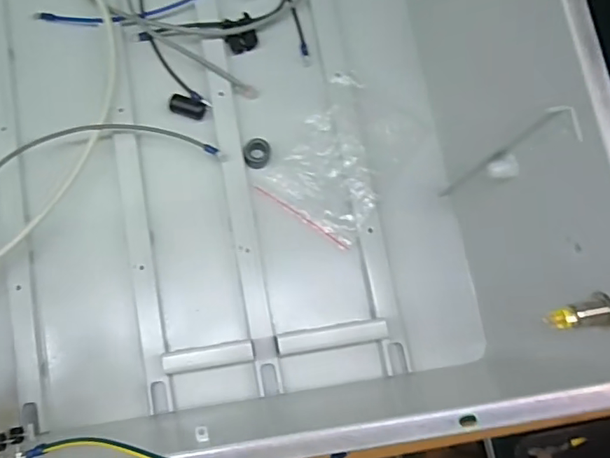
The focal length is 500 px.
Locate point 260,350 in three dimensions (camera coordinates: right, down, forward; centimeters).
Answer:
(-4.7, 12.4, 50.3)

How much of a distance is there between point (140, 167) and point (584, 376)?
476 millimetres

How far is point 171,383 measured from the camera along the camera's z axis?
0.49 meters

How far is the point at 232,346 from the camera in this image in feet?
1.55

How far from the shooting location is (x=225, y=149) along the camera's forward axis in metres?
0.54

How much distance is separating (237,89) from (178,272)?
0.21 meters

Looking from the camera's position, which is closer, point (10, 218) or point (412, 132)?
point (10, 218)

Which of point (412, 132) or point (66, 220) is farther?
point (412, 132)

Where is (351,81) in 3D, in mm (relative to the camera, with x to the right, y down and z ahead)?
(47, -159, 577)

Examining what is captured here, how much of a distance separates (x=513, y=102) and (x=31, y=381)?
1.884 feet

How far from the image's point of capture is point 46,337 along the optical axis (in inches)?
18.88

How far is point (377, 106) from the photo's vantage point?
0.58 meters

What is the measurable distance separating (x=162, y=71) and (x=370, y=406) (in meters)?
0.42

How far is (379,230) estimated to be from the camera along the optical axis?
54.4 cm

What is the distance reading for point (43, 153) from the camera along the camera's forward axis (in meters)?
0.52

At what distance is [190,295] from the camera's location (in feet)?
1.67

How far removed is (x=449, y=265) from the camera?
56.3 centimetres

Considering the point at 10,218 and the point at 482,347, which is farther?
the point at 482,347

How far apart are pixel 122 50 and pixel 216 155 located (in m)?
0.17

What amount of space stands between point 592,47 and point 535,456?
503 millimetres

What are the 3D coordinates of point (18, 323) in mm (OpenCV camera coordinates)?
(-294, 96, 475)
